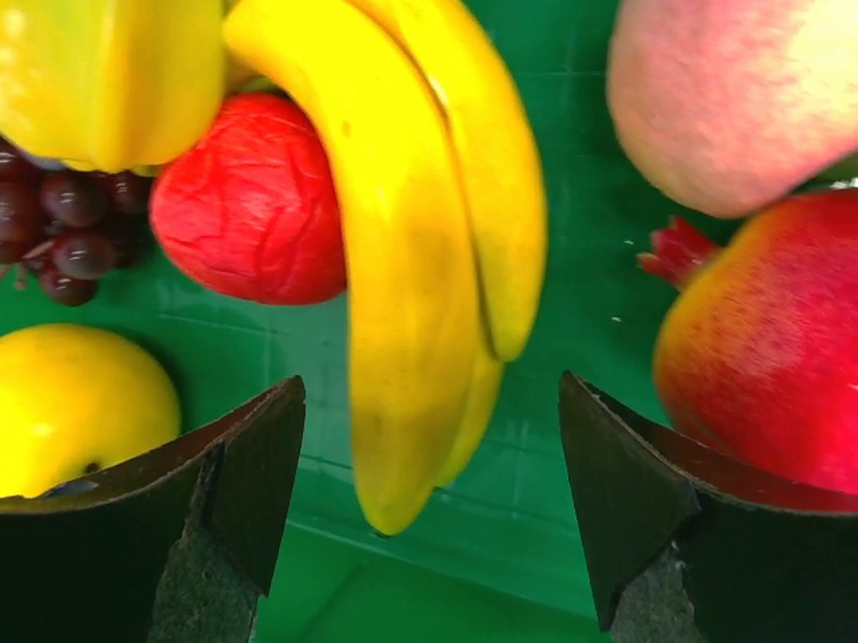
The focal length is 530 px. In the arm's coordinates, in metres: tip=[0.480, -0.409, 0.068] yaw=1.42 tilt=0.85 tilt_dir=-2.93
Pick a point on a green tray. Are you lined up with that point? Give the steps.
Green tray: at (489, 568)
Spot straight below the gripper: (430, 388)
Gap right in the picture ~ 0.004 m
Gap up in the picture ~ -0.080 m
Picture right, in the arm's axes = (cos(yaw), sin(yaw)) = (cos(1.42), sin(1.42)) = (0.150, 0.989)
Picture up, in the arm's axes = (-sin(yaw), cos(yaw)) = (-0.989, 0.150)
Move = gap right * picture right + gap up * picture up = 0.004 * (0.150, 0.989) + (-0.080) * (-0.989, 0.150) = (0.080, -0.008) m
Target = tip + move = (0.480, -0.409) + (0.080, -0.008) = (0.560, -0.417) m
Length of the move = sqrt(0.080**2 + (-0.008)**2) = 0.080 m
Lined up (within 0.02 m)? 0.080 >= 0.02, so no
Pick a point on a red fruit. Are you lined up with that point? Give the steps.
Red fruit: at (246, 210)
Spot straight below the gripper: (430, 388)
Gap right in the picture ~ -0.047 m
Gap up in the picture ~ 0.050 m
Picture right, in the arm's axes = (cos(yaw), sin(yaw)) = (cos(1.42), sin(1.42)) = (0.150, 0.989)
Picture up, in the arm's axes = (-sin(yaw), cos(yaw)) = (-0.989, 0.150)
Move = gap right * picture right + gap up * picture up = -0.047 * (0.150, 0.989) + 0.050 * (-0.989, 0.150) = (-0.057, -0.039) m
Target = tip + move = (0.480, -0.409) + (-0.057, -0.039) = (0.423, -0.448) m
Length of the move = sqrt((-0.057)**2 + (-0.039)**2) = 0.069 m
Lined up (within 0.02 m)? 0.069 >= 0.02, so no
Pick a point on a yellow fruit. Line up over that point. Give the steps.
Yellow fruit: at (87, 401)
Spot straight below the gripper: (430, 388)
Gap right in the picture ~ -0.132 m
Gap up in the picture ~ -0.013 m
Picture right, in the arm's axes = (cos(yaw), sin(yaw)) = (cos(1.42), sin(1.42)) = (0.150, 0.989)
Picture up, in the arm's axes = (-sin(yaw), cos(yaw)) = (-0.989, 0.150)
Move = gap right * picture right + gap up * picture up = -0.132 * (0.150, 0.989) + (-0.013) * (-0.989, 0.150) = (-0.007, -0.132) m
Target = tip + move = (0.480, -0.409) + (-0.007, -0.132) = (0.473, -0.541) m
Length of the move = sqrt((-0.007)**2 + (-0.132)**2) = 0.132 m
Lined up before the move (within 0.02 m)? 0.132 >= 0.02, so no
